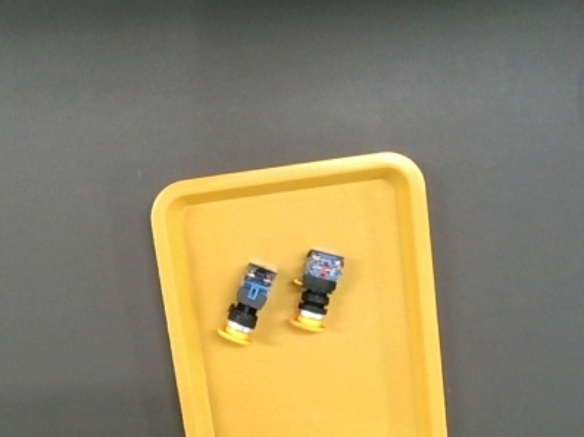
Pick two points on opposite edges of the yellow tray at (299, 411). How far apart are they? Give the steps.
Actual size ≈ 26.6 cm
Edges: (171, 343), (436, 312)
Size in pixels = √((436 − 171)² + (343 − 312)²) = 267 px
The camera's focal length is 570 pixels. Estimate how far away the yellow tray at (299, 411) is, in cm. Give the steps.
Distance = focal length × actual size / size in pixels = 570 × 26.6 / 267 = 56.8 cm
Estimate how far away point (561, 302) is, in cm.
57.1
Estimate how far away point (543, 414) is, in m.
0.590
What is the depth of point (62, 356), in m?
0.621
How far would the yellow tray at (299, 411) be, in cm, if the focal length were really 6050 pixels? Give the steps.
Distance = focal length × actual size / size in pixels = 6050 × 26.6 / 267 = 602.7 cm
